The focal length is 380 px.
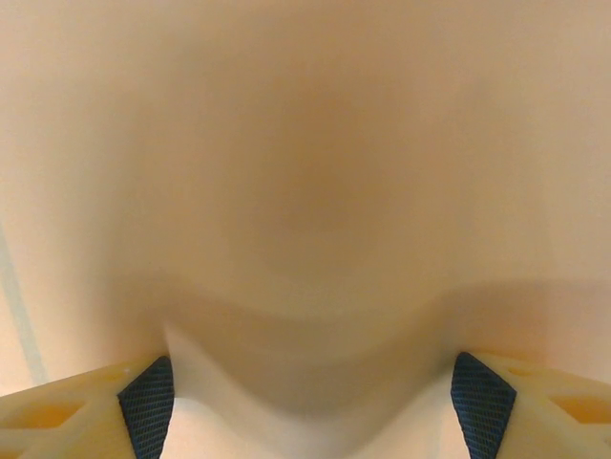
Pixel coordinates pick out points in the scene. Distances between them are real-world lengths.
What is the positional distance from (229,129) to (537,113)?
0.060 m

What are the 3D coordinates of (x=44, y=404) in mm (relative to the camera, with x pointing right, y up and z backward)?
(-49, -32, -70)

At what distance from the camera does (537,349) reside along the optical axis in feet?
0.289

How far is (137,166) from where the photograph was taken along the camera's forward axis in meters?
0.078

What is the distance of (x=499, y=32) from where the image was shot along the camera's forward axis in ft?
0.227

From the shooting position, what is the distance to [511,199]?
7.8 cm

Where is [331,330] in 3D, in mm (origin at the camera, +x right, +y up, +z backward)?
(6, -23, -88)

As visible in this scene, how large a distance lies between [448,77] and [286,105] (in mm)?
31

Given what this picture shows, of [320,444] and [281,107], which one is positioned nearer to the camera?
[281,107]

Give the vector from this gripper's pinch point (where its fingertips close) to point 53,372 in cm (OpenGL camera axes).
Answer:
(-6.5, 0.0, -0.1)

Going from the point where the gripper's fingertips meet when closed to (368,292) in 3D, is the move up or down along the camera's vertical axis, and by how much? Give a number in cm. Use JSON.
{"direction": "up", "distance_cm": 2.1}

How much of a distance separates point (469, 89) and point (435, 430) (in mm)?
81

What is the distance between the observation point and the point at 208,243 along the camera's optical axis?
8.2cm

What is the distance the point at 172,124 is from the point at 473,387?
85 millimetres

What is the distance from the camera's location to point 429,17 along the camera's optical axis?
0.069 m

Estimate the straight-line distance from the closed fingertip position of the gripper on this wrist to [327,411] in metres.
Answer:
0.011

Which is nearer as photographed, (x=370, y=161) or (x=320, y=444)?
(x=370, y=161)

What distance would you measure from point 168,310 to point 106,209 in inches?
1.04

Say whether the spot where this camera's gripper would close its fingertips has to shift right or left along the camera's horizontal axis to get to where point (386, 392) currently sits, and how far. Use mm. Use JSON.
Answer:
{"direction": "right", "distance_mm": 18}

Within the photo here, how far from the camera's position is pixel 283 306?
86 millimetres

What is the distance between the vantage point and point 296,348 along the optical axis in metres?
0.090

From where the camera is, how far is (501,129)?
74 millimetres

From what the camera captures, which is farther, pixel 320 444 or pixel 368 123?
pixel 320 444

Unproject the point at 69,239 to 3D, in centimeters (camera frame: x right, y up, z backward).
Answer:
(-5.2, -0.1, -8.3)

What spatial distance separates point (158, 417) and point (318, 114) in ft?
0.249
